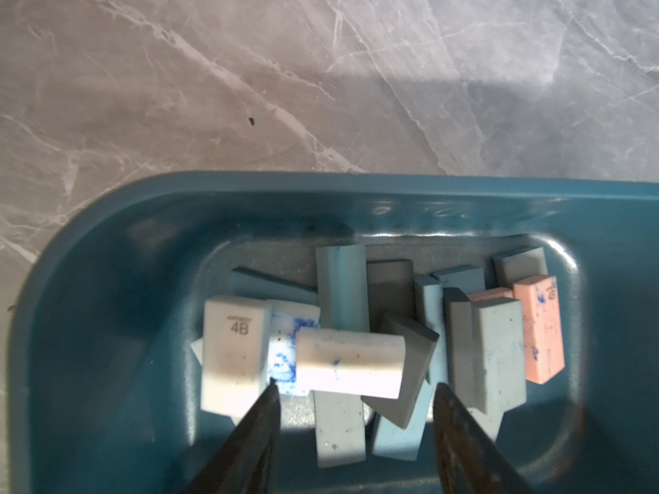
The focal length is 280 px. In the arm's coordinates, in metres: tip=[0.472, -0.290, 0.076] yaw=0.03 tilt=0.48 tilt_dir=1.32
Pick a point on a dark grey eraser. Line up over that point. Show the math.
Dark grey eraser: pixel (421, 338)
Spot straight below the gripper: (353, 374)
Offset right in the image ≈ 0.030 m
Offset up in the image ≈ 0.012 m
Image right, in the arm's axes = (cos(yaw), sin(yaw)) = (cos(0.03), sin(0.03)) = (1.000, 0.030)
Image up, in the arm's axes = (-sin(yaw), cos(yaw)) = (-0.030, 1.000)
Move = offset right × image right + offset up × image up = 0.030 × (1.000, 0.030) + 0.012 × (-0.030, 1.000) = (0.030, 0.013) m
Target = tip + move = (0.472, -0.290) + (0.030, 0.013) = (0.502, -0.277) m
Distance to move = √(0.030² + 0.013²) = 0.033 m
Lined up before the move (within 0.02 m)? 0.033 ≥ 0.02, so no
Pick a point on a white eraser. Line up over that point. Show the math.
White eraser: pixel (349, 362)
Spot straight below the gripper: (353, 374)
Offset right in the image ≈ -0.001 m
Offset up in the image ≈ 0.005 m
Image right, in the arm's axes = (cos(yaw), sin(yaw)) = (cos(0.03), sin(0.03)) = (1.000, 0.030)
Image up, in the arm's axes = (-sin(yaw), cos(yaw)) = (-0.030, 1.000)
Move = offset right × image right + offset up × image up = -0.001 × (1.000, 0.030) + 0.005 × (-0.030, 1.000) = (-0.001, 0.005) m
Target = tip + move = (0.472, -0.290) + (-0.001, 0.005) = (0.471, -0.285) m
Distance to move = √((-0.001)² + 0.005²) = 0.005 m
Lined up before the move (within 0.02 m)? 0.005 < 0.02, so yes
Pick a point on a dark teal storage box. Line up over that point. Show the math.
Dark teal storage box: pixel (646, 417)
Spot straight below the gripper: (353, 374)
Offset right in the image ≈ 0.142 m
Offset up in the image ≈ -0.029 m
Image right, in the arm's axes = (cos(yaw), sin(yaw)) = (cos(0.03), sin(0.03)) = (1.000, 0.030)
Image up, in the arm's axes = (-sin(yaw), cos(yaw)) = (-0.030, 1.000)
Move = offset right × image right + offset up × image up = 0.142 × (1.000, 0.030) + (-0.029) × (-0.030, 1.000) = (0.143, -0.025) m
Target = tip + move = (0.472, -0.290) + (0.143, -0.025) = (0.615, -0.315) m
Distance to move = √(0.143² + (-0.025)²) = 0.145 m
Lined up before the move (within 0.02 m)? 0.145 ≥ 0.02, so no
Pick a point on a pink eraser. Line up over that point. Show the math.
Pink eraser: pixel (536, 289)
Spot straight below the gripper: (353, 374)
Offset right in the image ≈ 0.088 m
Offset up in the image ≈ 0.029 m
Image right, in the arm's axes = (cos(yaw), sin(yaw)) = (cos(0.03), sin(0.03)) = (1.000, 0.030)
Image up, in the arm's axes = (-sin(yaw), cos(yaw)) = (-0.030, 1.000)
Move = offset right × image right + offset up × image up = 0.088 × (1.000, 0.030) + 0.029 × (-0.030, 1.000) = (0.087, 0.032) m
Target = tip + move = (0.472, -0.290) + (0.087, 0.032) = (0.559, -0.258) m
Distance to move = √(0.087² + 0.032²) = 0.093 m
Lined up before the move (within 0.02 m)? 0.093 ≥ 0.02, so no
